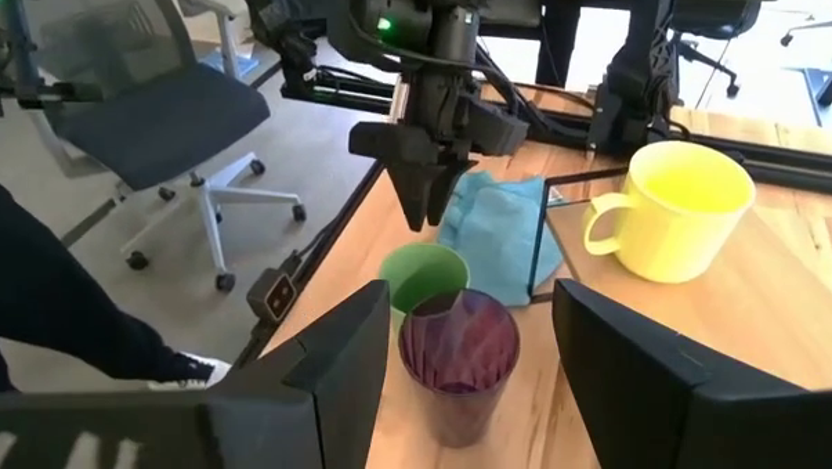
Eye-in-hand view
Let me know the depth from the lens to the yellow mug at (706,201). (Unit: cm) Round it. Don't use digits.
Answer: thirty-seven centimetres
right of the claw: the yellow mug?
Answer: yes
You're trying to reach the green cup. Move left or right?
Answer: left
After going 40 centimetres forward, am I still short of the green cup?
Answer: no
